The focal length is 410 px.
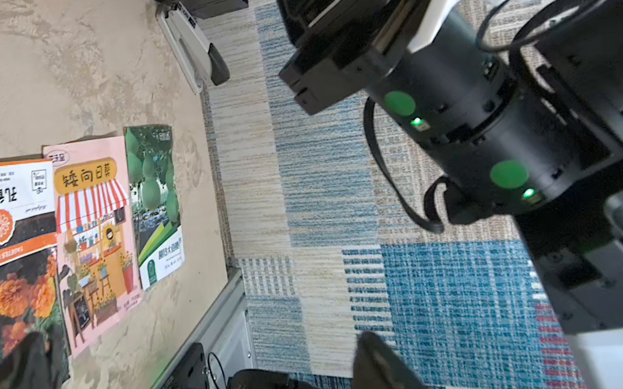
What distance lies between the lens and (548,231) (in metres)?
0.252

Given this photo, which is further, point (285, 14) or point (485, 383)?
point (485, 383)

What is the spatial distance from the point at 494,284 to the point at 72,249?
1.962 feet

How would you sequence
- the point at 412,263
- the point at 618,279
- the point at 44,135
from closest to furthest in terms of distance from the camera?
the point at 618,279 → the point at 44,135 → the point at 412,263

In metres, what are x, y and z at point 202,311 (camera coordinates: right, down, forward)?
(-0.158, 0.154, 0.601)

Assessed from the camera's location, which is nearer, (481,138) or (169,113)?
(481,138)

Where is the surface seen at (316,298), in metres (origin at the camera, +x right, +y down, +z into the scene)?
(-0.002, 0.161, 0.764)

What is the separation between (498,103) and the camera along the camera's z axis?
221 mm

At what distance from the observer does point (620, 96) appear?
0.693 feet

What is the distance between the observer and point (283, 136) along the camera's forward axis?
715 millimetres

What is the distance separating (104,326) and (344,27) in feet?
1.107

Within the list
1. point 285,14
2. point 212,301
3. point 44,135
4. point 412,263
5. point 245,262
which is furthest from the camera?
point 245,262

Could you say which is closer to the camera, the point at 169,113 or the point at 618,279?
the point at 618,279

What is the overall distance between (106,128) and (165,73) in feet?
0.538

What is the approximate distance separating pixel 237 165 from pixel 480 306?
0.418m

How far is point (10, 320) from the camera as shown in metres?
0.274

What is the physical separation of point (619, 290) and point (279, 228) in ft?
1.769

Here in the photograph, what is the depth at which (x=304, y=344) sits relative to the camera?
0.785m

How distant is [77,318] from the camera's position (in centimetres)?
34.6

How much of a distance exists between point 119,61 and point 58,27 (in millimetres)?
97

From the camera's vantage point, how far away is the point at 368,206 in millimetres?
719

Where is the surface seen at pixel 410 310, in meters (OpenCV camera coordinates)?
(0.141, 0.162, 0.744)

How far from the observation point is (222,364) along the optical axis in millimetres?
646
